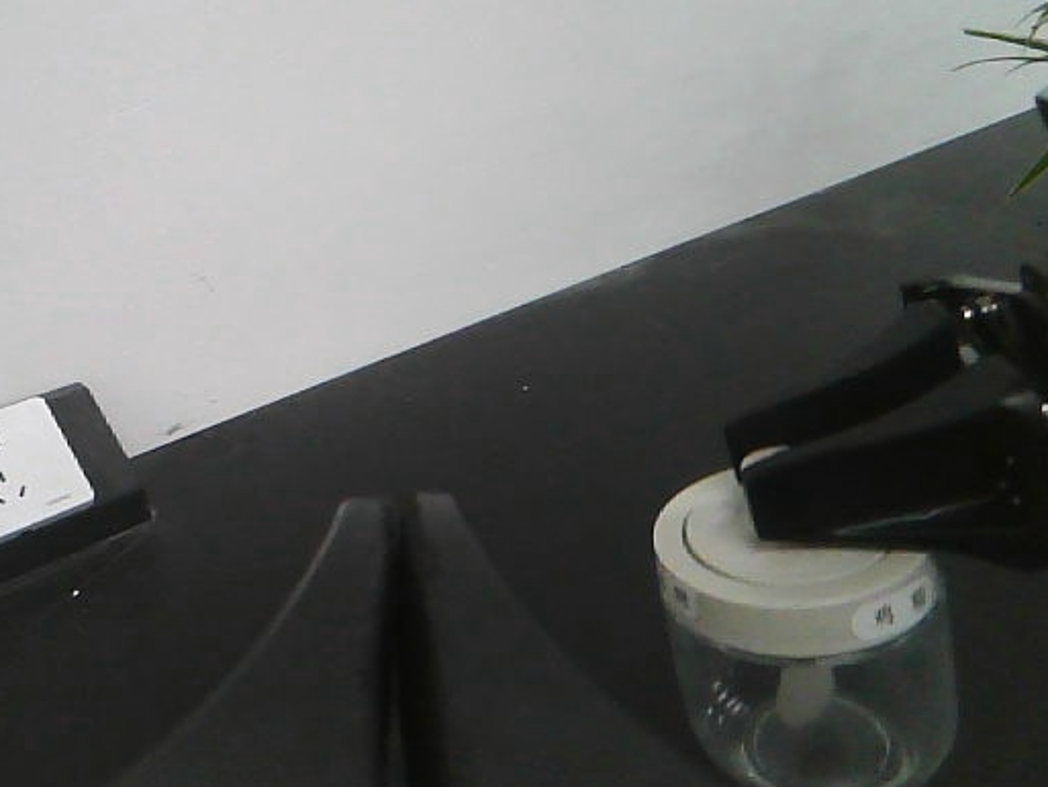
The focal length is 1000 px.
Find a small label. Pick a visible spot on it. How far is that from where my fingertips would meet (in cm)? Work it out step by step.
Where the fingertips would meet: at (395, 567), depth ≈ 12.0 cm
Small label: at (891, 614), depth ≈ 27.7 cm
Ahead = object depth - fingertip depth = 27.7 - 12.0 = 15.7 cm
Right of the fingertips ≈ 13.7 cm
Down from the fingertips ≈ 5.1 cm
Total distance = √(ahead² + right² + down²) = √(15.7² + 13.7² + 5.1²) = 21.5 cm
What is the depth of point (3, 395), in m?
0.655
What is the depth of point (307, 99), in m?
0.729
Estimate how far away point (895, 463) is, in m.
0.269
